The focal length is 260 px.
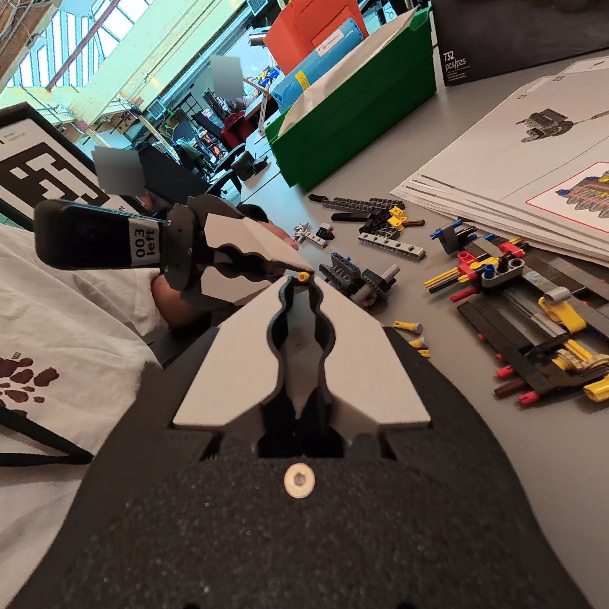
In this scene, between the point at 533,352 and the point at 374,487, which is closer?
the point at 374,487

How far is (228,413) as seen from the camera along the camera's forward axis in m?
0.066

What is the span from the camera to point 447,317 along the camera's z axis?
18.5 centimetres

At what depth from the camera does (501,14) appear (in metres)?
0.298

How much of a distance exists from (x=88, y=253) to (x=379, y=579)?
0.224 metres

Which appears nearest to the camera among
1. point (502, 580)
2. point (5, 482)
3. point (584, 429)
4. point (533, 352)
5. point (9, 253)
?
point (502, 580)

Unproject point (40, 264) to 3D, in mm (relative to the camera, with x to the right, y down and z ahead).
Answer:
(-290, -44, 280)

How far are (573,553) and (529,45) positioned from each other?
471mm

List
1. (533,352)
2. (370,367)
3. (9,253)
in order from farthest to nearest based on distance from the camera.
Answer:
(9,253), (533,352), (370,367)

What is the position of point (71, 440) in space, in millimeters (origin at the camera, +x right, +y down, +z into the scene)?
(-188, 109, 206)

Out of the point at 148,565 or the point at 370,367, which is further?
the point at 370,367

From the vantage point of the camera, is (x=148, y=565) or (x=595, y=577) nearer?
(x=148, y=565)

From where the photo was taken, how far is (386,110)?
420 millimetres

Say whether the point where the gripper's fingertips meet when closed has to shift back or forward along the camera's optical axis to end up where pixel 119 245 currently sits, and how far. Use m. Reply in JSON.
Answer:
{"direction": "forward", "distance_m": 0.043}

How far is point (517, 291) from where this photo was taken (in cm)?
16.6

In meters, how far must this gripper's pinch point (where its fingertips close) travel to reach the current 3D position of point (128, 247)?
0.151

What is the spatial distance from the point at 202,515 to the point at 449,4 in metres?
0.553

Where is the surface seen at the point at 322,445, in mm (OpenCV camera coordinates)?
(13, 99, 180)

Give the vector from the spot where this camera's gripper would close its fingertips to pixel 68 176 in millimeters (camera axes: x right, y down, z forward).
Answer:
(-546, -281, 440)

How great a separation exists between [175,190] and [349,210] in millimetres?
1221

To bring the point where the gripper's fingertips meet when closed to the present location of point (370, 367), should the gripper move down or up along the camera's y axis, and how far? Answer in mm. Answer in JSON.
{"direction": "down", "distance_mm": 35}

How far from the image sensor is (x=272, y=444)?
186 mm

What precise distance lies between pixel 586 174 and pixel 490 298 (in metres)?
0.116

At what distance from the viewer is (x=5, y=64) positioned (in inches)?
132.26

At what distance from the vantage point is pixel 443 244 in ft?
0.702

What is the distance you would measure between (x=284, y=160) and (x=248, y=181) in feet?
1.482

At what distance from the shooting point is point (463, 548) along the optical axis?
0.136 feet
